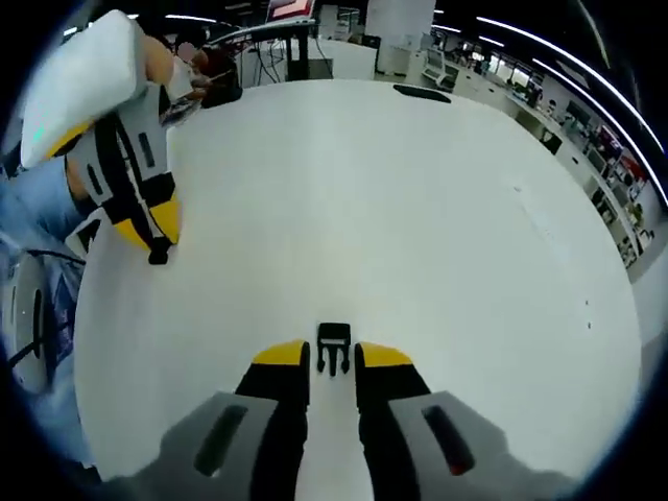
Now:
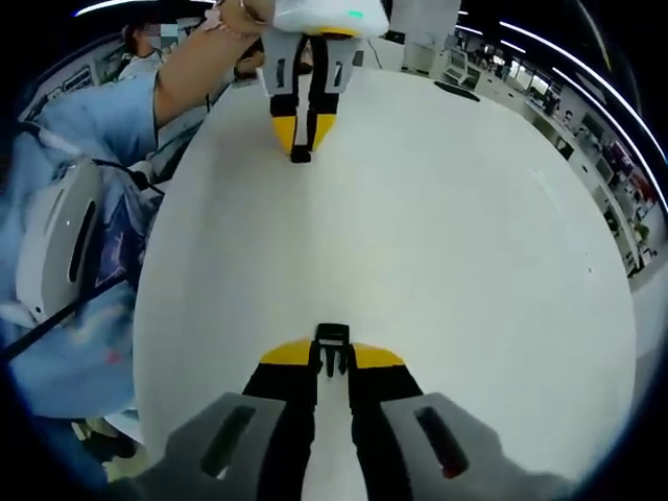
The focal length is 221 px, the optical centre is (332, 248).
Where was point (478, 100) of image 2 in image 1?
[449, 101]
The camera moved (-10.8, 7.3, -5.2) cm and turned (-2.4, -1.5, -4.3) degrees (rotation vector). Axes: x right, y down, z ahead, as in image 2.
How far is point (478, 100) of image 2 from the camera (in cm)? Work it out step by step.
Match in image 1: (449, 101)
Lens distortion: too large to triangulate
Depth by eye ~ 45.3 cm
